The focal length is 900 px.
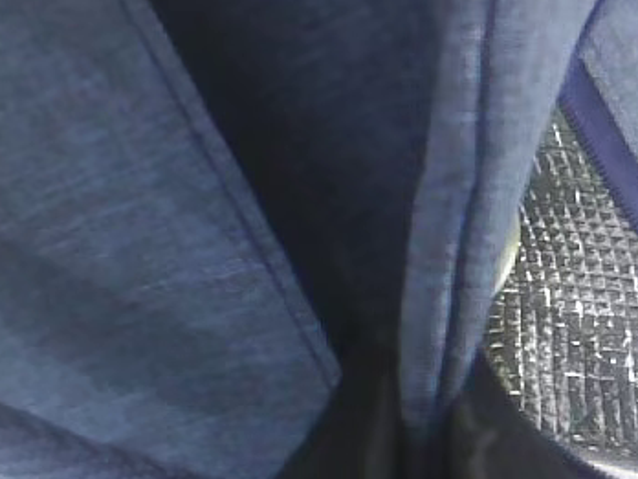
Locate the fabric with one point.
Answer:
[180,89]

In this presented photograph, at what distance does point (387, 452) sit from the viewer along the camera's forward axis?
0.308 ft

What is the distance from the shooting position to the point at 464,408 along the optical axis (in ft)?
0.325

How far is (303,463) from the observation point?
9.0 centimetres

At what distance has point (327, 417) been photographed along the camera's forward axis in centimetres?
9.9

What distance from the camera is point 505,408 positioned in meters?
0.099

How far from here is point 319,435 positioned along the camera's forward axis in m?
0.095

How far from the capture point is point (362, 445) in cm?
9.2
